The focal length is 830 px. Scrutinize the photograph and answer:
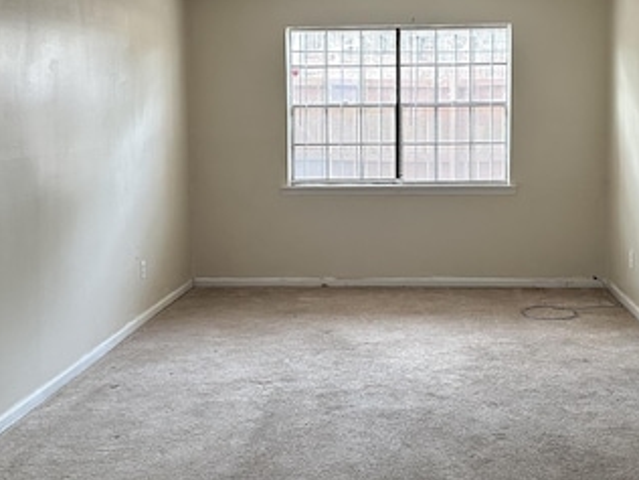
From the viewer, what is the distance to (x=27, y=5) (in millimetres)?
3925

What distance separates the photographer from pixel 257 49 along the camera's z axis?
6.33 metres

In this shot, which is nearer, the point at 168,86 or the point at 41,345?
the point at 41,345

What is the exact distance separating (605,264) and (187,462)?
3919mm

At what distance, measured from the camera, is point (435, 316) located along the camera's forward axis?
5.55 meters

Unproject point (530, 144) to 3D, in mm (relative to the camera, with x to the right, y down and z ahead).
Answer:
(1610, -723, 6171)

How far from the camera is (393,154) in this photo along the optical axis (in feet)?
21.1

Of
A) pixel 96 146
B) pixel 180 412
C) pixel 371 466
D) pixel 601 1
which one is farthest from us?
pixel 601 1

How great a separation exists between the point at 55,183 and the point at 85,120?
48cm

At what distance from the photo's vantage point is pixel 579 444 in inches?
134

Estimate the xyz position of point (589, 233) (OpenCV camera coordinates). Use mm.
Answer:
(2064, -45, 6210)

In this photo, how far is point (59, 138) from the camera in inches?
170

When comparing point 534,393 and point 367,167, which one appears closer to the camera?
point 534,393

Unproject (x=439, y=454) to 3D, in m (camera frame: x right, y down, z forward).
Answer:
(0.48, 0.84, 3.37)

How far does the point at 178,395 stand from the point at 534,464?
70.3 inches

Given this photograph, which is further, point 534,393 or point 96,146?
point 96,146

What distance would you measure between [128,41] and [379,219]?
232 cm

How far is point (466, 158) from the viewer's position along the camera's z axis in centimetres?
635

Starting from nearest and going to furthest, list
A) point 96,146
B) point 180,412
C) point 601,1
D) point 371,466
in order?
point 371,466
point 180,412
point 96,146
point 601,1

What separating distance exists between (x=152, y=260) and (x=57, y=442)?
86.0 inches

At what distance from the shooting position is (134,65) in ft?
17.4

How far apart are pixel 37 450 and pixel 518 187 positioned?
3.93 metres

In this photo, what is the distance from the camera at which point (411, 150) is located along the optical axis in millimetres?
6415
